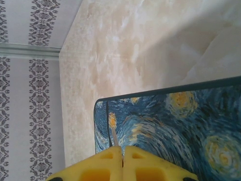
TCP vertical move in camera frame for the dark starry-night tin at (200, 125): Up
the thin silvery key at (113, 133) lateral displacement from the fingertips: 7 millimetres to the left
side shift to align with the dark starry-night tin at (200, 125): 30 millimetres to the right
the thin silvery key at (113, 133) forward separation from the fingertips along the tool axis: 36 millimetres
